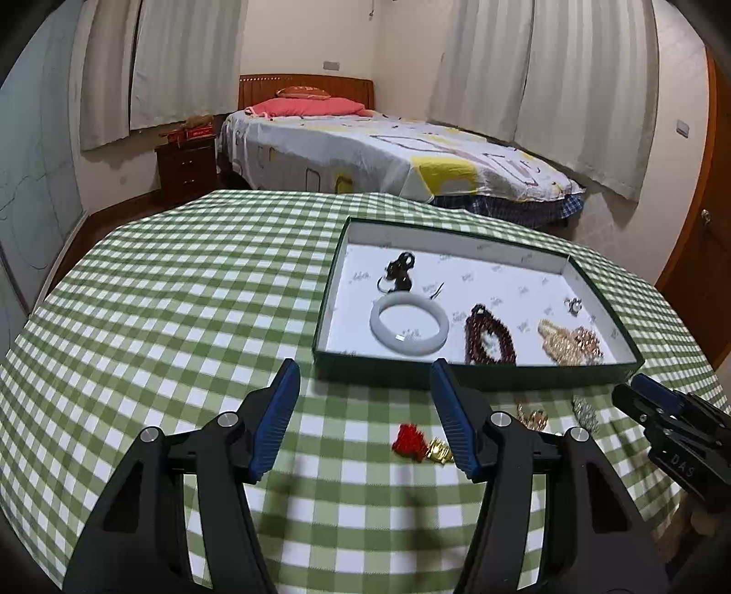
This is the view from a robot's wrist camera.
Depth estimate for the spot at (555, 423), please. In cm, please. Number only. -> 17.0
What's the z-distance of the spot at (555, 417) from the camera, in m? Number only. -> 0.174
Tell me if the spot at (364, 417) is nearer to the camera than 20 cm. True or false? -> True
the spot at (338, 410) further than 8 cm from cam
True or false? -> True
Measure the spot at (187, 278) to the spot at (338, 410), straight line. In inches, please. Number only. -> 8.7
